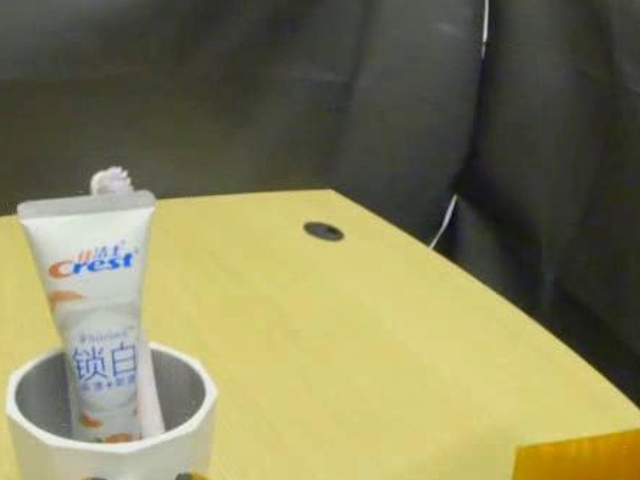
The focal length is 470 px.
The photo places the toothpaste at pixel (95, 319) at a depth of 13.0 cm.
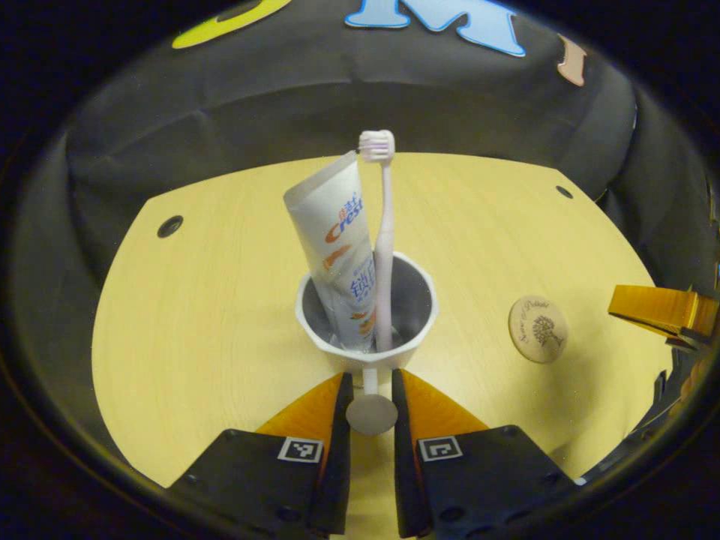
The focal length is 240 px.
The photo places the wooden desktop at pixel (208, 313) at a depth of 26.8 cm.
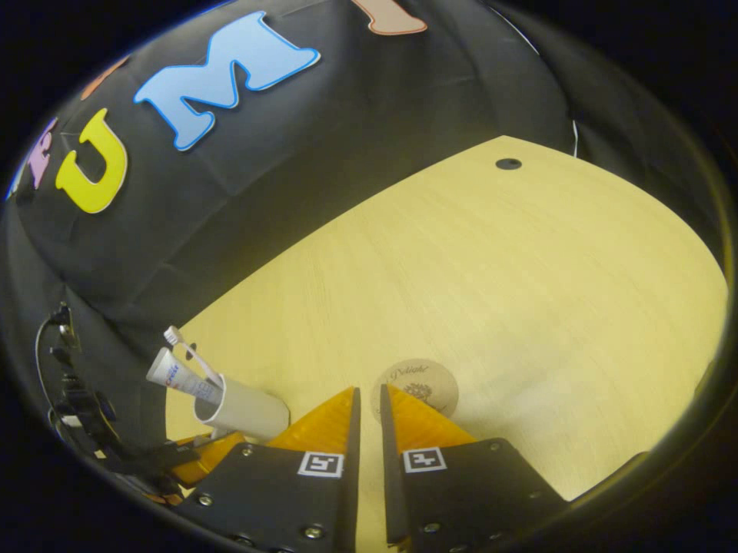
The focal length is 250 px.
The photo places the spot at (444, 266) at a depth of 33.2 cm.
